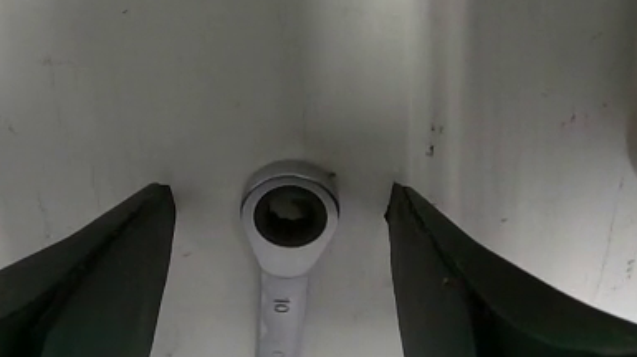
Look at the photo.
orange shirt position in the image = not found
